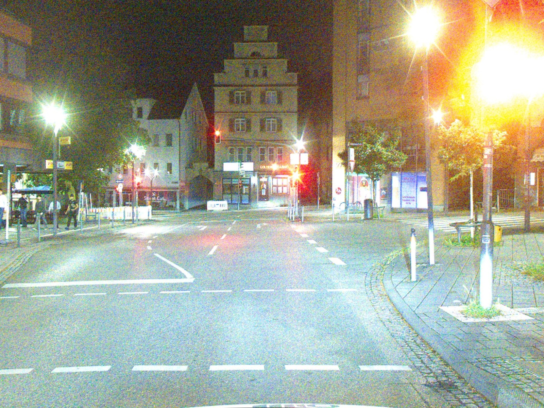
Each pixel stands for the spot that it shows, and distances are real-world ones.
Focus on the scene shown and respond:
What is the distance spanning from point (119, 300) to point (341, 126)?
34722 mm

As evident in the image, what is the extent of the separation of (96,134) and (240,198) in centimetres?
3116

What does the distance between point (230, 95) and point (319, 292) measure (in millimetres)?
55148

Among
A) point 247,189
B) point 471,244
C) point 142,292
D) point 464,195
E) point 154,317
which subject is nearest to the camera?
point 154,317

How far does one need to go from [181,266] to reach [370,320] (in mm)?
6660

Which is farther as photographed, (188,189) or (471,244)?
(188,189)

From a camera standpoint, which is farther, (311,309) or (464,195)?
(464,195)

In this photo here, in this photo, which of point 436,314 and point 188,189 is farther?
point 188,189

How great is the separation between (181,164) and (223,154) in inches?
192

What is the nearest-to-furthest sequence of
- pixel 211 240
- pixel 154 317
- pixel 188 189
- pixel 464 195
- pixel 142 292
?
1. pixel 154 317
2. pixel 142 292
3. pixel 211 240
4. pixel 464 195
5. pixel 188 189

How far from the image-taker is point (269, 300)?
8282 millimetres

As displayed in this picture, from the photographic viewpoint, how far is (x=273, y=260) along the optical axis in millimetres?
13566

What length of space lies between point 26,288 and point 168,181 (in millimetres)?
52070

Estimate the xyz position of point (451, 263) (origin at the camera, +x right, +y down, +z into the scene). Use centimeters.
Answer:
(382, 121, 1170)

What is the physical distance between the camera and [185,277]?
35.5ft

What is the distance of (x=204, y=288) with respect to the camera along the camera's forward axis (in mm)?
9519

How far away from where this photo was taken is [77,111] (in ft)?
110

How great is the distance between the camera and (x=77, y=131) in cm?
3557

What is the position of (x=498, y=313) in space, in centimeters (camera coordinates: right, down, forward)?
(287, 133, 700)

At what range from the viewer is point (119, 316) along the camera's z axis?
733 cm

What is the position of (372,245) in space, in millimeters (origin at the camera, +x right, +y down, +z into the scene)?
(3086, 1207, 16864)

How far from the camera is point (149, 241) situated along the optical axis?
2044cm

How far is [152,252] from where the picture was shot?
52.9 ft
